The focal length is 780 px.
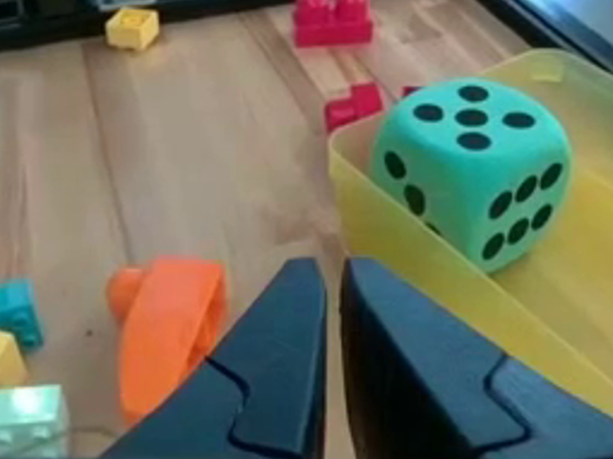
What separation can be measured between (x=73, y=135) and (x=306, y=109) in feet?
0.552

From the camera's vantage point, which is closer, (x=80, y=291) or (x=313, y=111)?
(x=80, y=291)

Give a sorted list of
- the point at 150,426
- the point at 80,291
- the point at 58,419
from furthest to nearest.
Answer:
1. the point at 80,291
2. the point at 58,419
3. the point at 150,426

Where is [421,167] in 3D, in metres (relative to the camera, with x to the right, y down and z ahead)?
(0.059, -0.033, 0.406)

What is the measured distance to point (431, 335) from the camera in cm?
8.3

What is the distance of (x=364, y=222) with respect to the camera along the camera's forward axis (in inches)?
16.70

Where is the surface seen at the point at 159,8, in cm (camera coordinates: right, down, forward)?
(-12.8, -19.2, 66.2)

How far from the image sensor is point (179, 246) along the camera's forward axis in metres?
0.462

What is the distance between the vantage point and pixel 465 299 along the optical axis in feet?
1.216

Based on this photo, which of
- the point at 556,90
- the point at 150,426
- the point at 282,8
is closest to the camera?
the point at 150,426

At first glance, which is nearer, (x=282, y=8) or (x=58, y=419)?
(x=58, y=419)

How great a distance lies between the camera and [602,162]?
1.657 feet

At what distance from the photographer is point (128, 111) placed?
22.38 inches

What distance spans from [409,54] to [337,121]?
14.6cm

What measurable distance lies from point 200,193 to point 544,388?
43.8cm

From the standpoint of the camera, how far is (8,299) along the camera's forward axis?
0.387 meters

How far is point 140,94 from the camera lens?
0.585 m

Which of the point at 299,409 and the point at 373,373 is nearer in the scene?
the point at 299,409

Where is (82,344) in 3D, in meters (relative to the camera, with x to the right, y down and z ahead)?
(-0.116, 0.059, 0.406)

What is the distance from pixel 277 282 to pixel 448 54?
0.564 metres

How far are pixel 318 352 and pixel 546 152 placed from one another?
0.347 meters

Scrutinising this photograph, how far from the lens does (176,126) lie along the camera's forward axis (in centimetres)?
55.5

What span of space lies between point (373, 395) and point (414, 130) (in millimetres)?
324
